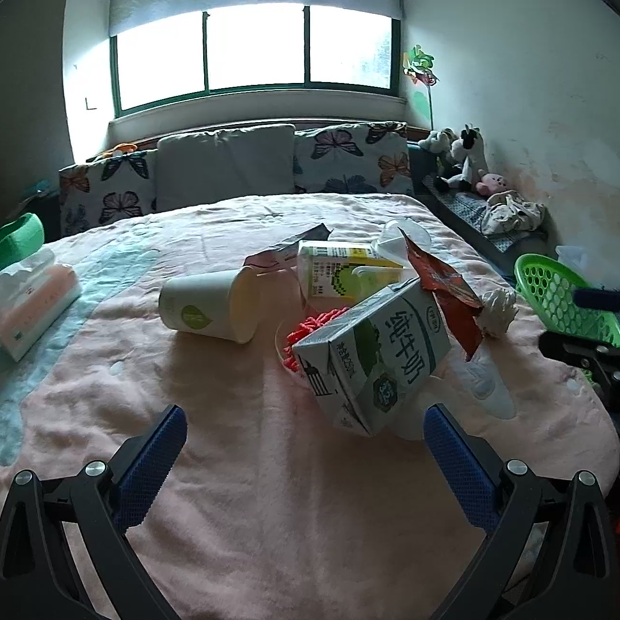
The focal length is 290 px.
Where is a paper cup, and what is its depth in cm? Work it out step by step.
Location: (217, 304)
Opposite edges: (208, 273), (208, 335)
Apparent span = 335 - 273 = 62 px
Actual span ≈ 5.4 cm
Distance = focal length * actual span / apparent span = 290 * 5.4 / 62 = 25.3 cm
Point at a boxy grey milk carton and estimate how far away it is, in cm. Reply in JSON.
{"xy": [365, 362], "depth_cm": 15.9}
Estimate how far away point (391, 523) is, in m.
0.153
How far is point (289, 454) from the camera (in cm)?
19.3
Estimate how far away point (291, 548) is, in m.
0.143
